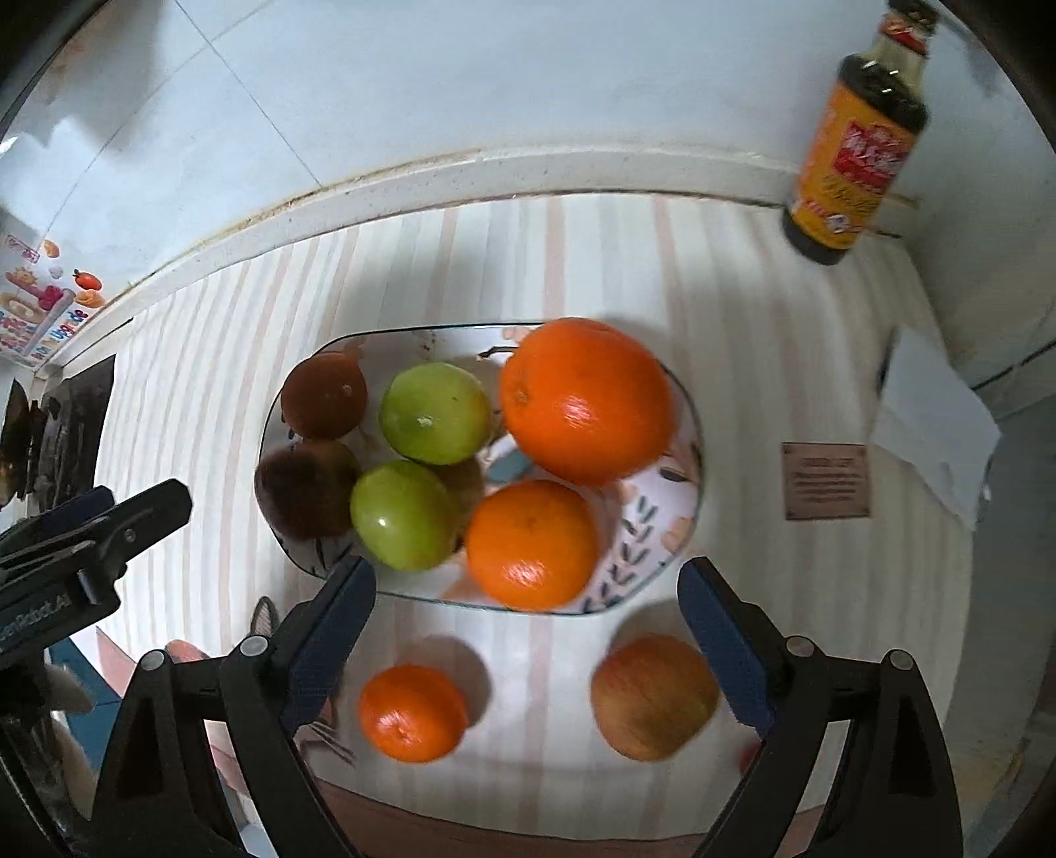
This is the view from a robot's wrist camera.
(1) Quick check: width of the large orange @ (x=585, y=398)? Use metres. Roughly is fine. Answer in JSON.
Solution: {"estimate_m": 0.08}
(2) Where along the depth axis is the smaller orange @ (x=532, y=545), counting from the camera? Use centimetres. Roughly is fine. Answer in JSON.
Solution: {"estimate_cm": 17}
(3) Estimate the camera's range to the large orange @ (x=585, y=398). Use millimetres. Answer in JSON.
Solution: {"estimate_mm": 162}
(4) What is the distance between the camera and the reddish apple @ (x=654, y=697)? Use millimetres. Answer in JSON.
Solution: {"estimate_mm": 151}
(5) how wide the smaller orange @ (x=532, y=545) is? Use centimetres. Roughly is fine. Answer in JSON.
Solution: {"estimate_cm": 6}
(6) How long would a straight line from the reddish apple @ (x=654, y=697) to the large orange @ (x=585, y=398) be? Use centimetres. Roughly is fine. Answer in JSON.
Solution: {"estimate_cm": 14}
